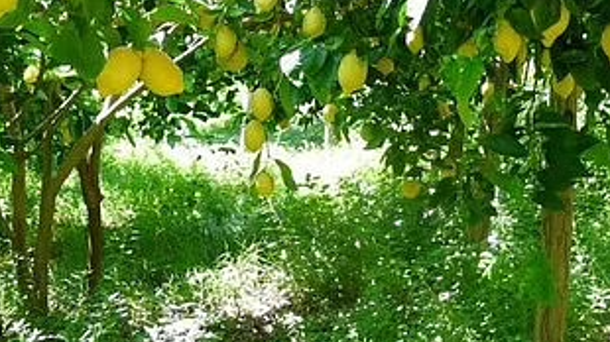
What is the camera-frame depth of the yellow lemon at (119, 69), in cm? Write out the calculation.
Opposite edges: (119, 47), (119, 97)
True size across the line of sight ~ 7.4 cm
Size in pixels = 97 - 47 = 50 px
Focal length ~ 1050 px
Depth = focal length * true size / size in pixels = 1050 * 7.4 / 50 = 155.4 cm
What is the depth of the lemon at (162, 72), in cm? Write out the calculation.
Opposite edges: (159, 49), (159, 96)
True size across the line of sight ~ 7.1 cm
Size in pixels = 96 - 49 = 47 px
Depth = focal length * true size / size in pixels = 1050 * 7.1 / 47 = 158.6 cm
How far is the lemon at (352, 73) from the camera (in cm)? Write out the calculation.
Opposite edges: (352, 51), (352, 94)
True size across the line of sight ~ 11.4 cm
Size in pixels = 94 - 51 = 43 px
Depth = focal length * true size / size in pixels = 1050 * 11.4 / 43 = 278.4 cm
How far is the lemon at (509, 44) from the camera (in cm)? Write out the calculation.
Opposite edges: (504, 19), (504, 63)
True size across the line of sight ~ 8.7 cm
Size in pixels = 63 - 19 = 44 px
Depth = focal length * true size / size in pixels = 1050 * 8.7 / 44 = 207.6 cm
